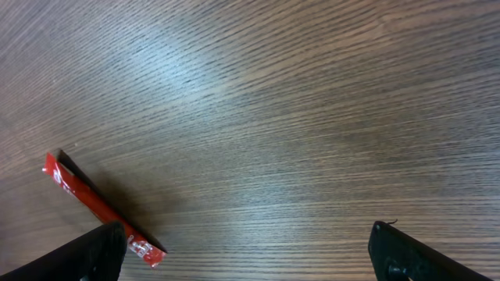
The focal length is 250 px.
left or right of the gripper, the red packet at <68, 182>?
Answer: left
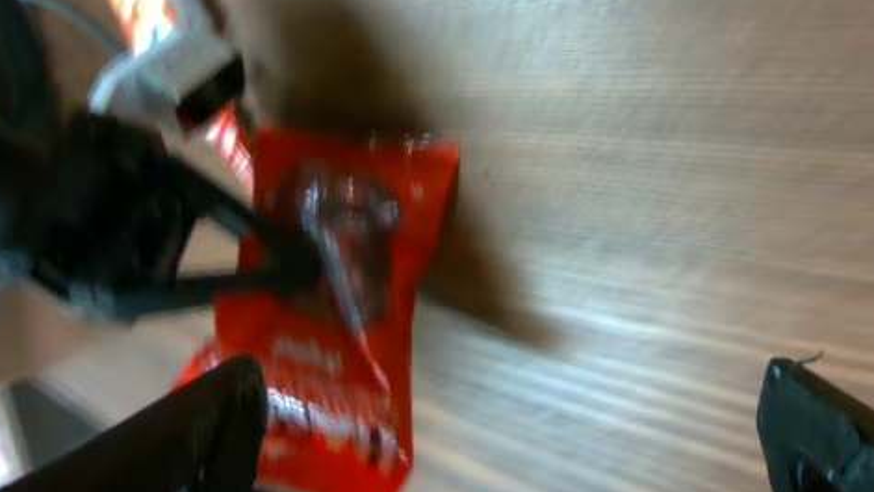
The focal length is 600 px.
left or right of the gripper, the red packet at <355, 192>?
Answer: left
